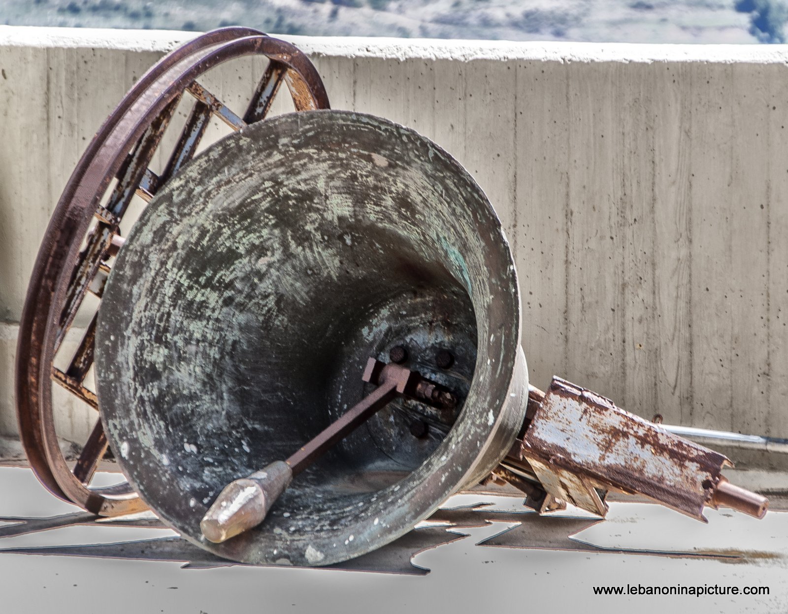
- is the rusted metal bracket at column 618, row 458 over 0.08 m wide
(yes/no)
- yes
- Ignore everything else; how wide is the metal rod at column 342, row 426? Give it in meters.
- about 0.04 m
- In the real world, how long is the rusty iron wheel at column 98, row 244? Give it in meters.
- about 0.92 m
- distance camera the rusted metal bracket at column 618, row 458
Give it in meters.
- about 1.53 m
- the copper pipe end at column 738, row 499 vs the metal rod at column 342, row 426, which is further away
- the metal rod
